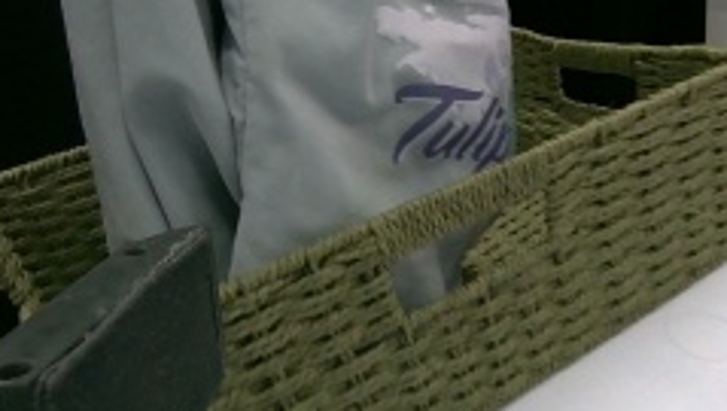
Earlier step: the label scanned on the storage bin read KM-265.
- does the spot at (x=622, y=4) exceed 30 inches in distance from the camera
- yes
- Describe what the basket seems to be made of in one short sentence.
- It seems to be made of woven cord or rope-like fibre.
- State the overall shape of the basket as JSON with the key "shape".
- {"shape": "rectangular"}
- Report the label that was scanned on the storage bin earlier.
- KM-265
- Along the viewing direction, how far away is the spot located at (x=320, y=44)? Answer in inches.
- In camera coordinates, the spot located at (x=320, y=44) has a depth of 9.6 inches.
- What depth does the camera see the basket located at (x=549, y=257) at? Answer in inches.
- Seen from the camera, the basket located at (x=549, y=257) lies at a depth of 11.5 inches.
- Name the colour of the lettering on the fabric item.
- Dark purple-blue
